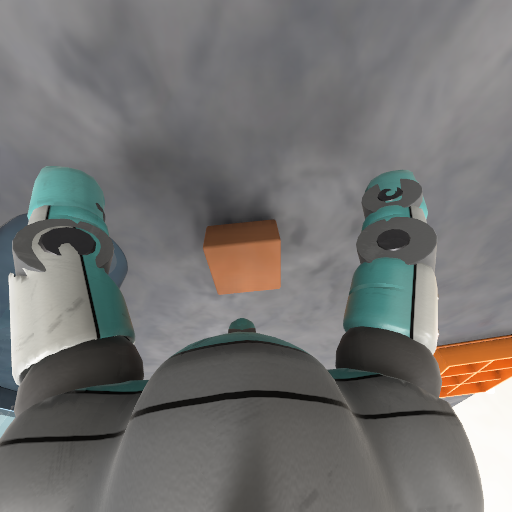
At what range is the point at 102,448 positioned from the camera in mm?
36

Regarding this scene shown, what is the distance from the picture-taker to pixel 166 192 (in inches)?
5.29

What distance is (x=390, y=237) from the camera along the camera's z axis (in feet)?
0.238

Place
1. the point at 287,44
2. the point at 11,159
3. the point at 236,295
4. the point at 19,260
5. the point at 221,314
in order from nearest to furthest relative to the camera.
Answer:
the point at 19,260
the point at 287,44
the point at 11,159
the point at 236,295
the point at 221,314

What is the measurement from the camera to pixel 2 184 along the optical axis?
125 millimetres

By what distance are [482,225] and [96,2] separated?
0.870 feet

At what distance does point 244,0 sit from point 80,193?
98mm

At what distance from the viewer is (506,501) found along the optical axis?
1893 mm

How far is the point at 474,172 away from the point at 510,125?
0.027 m

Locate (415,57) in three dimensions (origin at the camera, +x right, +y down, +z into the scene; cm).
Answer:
(7.3, -9.1, 9.8)

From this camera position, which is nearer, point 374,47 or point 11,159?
point 374,47

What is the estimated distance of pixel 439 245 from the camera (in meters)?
0.181

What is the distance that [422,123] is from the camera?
0.384 ft

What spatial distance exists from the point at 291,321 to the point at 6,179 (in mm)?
254

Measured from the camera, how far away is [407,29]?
9.2 cm

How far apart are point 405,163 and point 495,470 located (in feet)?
11.652

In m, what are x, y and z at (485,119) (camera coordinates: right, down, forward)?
(0.126, -0.075, 0.118)

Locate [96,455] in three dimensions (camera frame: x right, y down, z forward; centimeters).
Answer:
(-2.7, 3.3, 3.6)

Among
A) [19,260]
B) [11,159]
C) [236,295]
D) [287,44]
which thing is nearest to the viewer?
[19,260]

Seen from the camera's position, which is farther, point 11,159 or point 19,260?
point 11,159

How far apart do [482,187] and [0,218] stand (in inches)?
12.63

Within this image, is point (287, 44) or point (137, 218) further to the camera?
point (137, 218)

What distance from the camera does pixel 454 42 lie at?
9.6 centimetres
